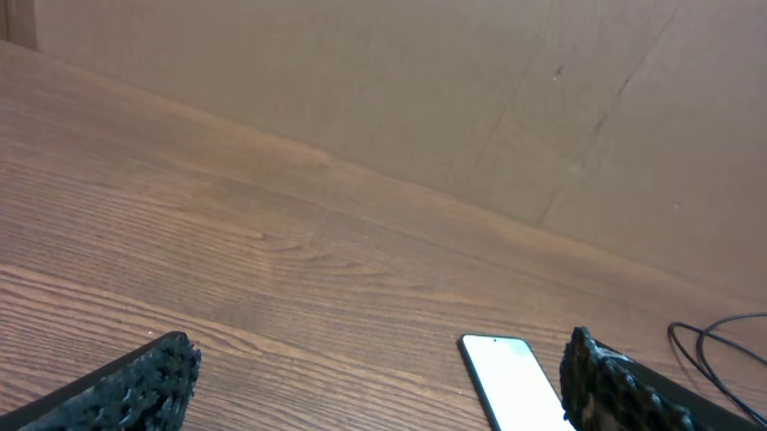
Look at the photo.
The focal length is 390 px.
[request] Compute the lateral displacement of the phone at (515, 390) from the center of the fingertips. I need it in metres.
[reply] 0.11 m right
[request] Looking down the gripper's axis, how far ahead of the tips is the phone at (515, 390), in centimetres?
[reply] 16 cm
